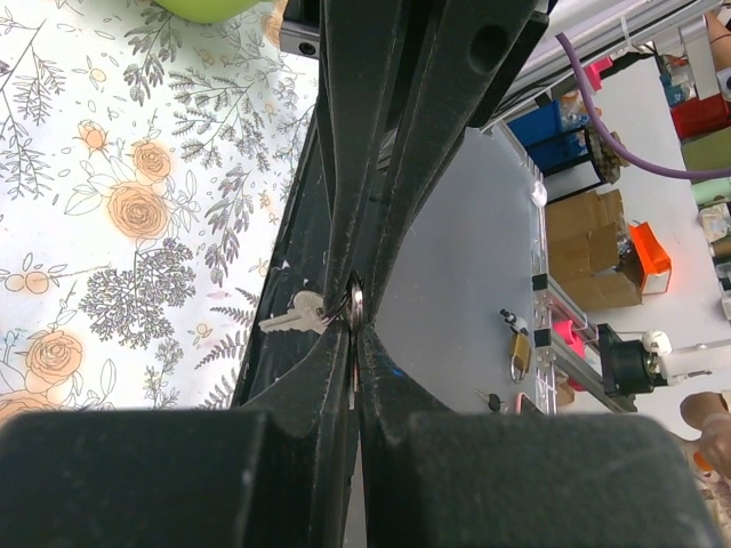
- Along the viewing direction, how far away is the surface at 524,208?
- About 33.6 inches from the camera.
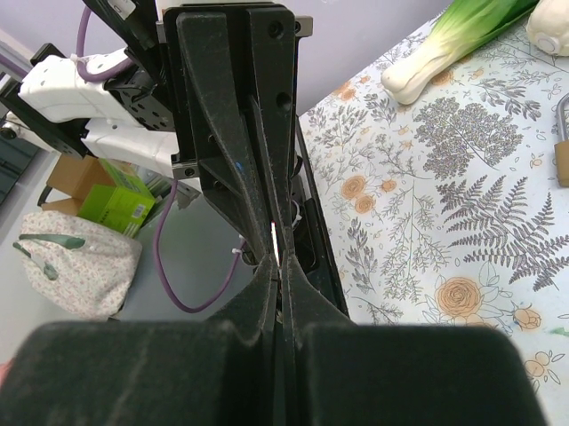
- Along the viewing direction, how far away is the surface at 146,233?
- About 34.9 inches from the camera.
